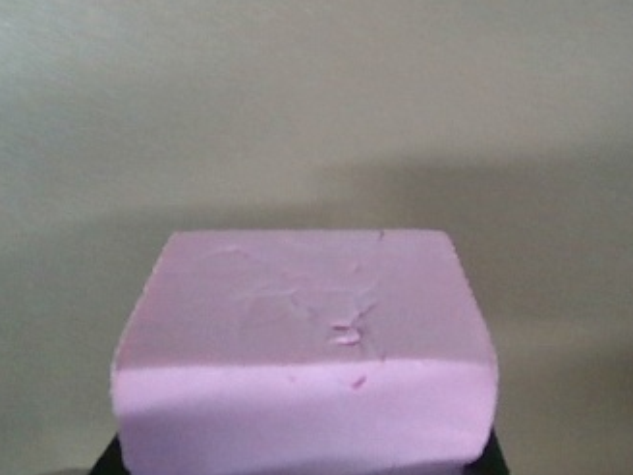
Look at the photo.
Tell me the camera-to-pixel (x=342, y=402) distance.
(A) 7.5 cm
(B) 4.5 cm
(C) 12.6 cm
(C)
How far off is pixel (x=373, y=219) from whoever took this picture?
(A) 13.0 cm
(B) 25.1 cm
(B)
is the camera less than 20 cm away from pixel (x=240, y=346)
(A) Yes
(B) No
(A)
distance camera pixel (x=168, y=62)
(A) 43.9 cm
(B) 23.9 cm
(B)
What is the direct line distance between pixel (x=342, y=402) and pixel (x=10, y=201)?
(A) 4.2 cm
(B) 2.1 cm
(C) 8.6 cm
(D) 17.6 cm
(D)
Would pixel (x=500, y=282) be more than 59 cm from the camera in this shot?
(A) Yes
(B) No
(B)
